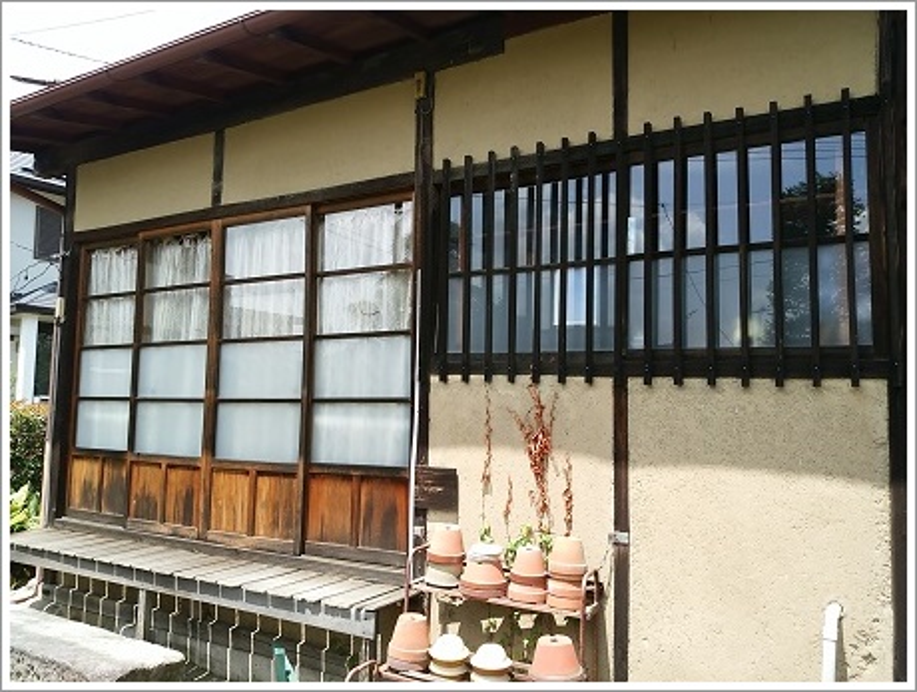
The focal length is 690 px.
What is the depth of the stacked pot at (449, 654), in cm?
254.4
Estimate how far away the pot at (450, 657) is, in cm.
254.4
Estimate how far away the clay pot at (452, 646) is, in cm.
254.7
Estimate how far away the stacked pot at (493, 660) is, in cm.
246.3
